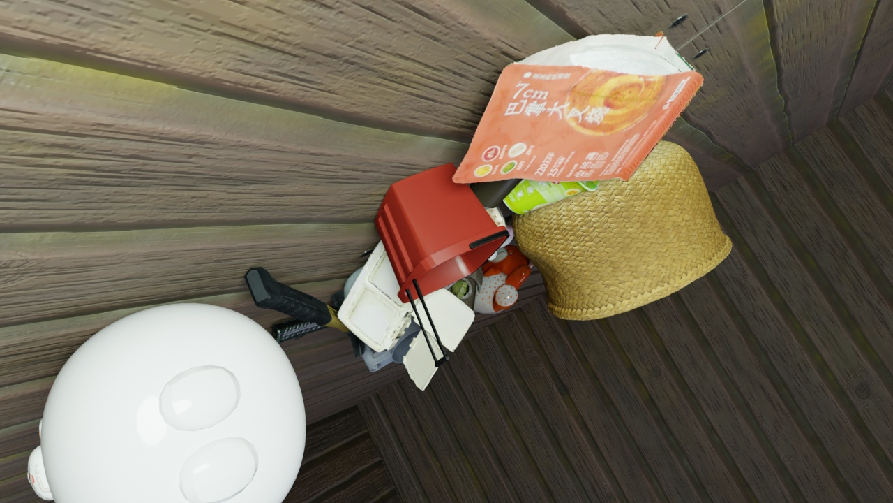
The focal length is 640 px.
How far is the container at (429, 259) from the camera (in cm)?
75.6
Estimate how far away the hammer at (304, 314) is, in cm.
88.5
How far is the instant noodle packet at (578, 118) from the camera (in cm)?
65.8
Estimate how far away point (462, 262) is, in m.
0.96
